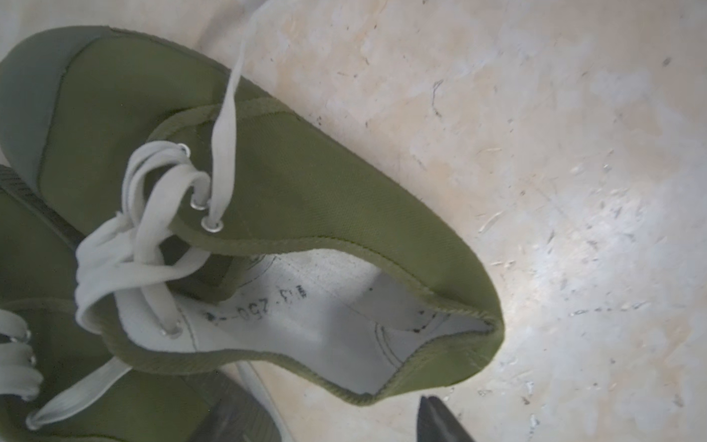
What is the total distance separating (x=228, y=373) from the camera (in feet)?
0.679

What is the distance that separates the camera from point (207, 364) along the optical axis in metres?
0.118

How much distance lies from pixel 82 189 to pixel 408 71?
0.547 feet

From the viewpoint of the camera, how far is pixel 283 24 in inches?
6.56

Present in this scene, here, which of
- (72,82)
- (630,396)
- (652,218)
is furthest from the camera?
(630,396)

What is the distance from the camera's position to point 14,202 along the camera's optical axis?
15.5cm

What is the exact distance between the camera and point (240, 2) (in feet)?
0.540

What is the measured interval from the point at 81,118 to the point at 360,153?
0.438 feet

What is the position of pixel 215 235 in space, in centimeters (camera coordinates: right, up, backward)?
(-5.4, -0.5, -12.7)

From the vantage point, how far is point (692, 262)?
19.1 centimetres

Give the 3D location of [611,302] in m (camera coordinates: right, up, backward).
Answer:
(0.135, -0.040, -0.197)

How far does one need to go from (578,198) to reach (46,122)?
260 mm

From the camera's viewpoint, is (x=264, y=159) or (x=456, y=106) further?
(x=456, y=106)

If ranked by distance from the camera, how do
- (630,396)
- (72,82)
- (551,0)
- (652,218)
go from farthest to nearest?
(630,396) > (652,218) > (551,0) > (72,82)

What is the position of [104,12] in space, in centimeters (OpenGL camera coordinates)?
(-13.5, 10.5, -16.5)

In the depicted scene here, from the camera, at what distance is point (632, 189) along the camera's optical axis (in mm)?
184

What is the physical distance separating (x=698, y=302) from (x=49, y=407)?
0.317m

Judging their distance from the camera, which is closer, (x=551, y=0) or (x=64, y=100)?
(x=64, y=100)

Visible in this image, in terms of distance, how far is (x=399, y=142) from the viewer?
7.07 inches

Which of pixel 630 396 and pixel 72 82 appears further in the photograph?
pixel 630 396

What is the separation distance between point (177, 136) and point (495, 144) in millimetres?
153

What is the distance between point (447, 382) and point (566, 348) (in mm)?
94

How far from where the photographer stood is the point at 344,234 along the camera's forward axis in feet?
0.461
